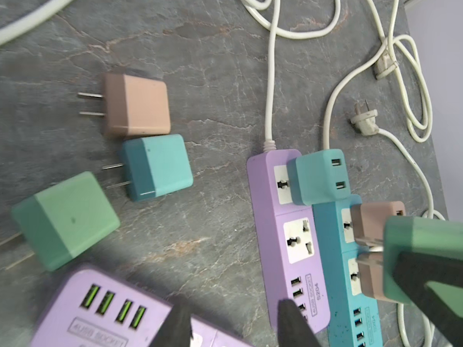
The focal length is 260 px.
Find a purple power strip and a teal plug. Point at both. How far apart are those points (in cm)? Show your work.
Purple power strip: at (285, 223), depth ≈ 23.8 cm
Teal plug: at (318, 173), depth ≈ 21.8 cm
Offset in the image plane ≈ 4.9 cm
Depth offset = 23.8 - 21.8 = 2.0 cm
Distance = √(offset in the image plane² + depth offset²) = √(4.9² + 2.0²) = 5.3 cm
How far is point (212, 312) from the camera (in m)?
0.220
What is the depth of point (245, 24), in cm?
29.6
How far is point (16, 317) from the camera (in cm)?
15.6
